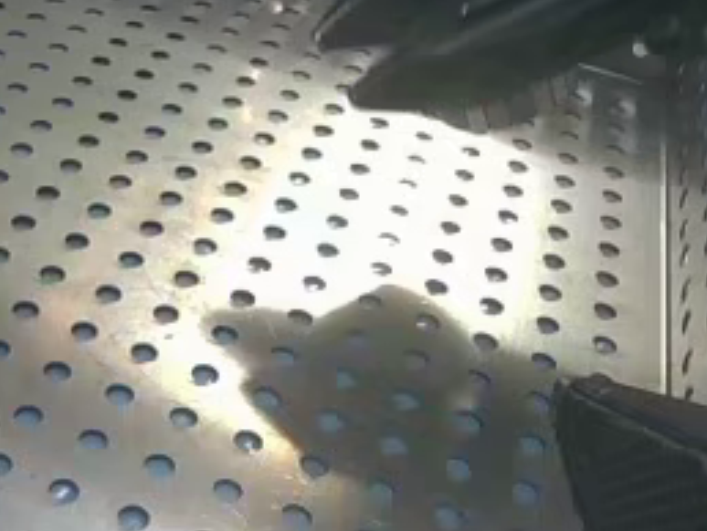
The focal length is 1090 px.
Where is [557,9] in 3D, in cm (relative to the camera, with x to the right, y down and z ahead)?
(4.2, -5.4, 24.1)

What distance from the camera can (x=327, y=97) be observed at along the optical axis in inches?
13.69

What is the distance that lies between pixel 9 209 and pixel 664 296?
0.175 m

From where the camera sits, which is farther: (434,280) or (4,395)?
(434,280)

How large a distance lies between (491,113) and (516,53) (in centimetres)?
2.5

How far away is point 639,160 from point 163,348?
184 millimetres

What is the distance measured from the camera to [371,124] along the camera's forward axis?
34.4 cm

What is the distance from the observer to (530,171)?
0.339m

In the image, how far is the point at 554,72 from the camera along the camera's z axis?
251 millimetres

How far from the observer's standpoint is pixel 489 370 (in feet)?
0.864

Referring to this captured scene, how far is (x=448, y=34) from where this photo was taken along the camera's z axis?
0.251 meters

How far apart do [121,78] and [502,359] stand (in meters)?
0.146

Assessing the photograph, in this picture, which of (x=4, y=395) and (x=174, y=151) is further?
(x=174, y=151)

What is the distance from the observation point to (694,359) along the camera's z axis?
0.862ft

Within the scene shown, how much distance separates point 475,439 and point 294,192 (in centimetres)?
9.4

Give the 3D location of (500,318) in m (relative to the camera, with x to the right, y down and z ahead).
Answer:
(0.036, 0.014, 0.280)

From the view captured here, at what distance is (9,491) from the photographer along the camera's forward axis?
200mm

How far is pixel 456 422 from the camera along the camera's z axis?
24.7 cm

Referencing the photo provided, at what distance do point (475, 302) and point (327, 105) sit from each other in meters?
0.094

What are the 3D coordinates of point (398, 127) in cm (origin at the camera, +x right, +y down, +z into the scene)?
(1.3, -4.2, 34.4)
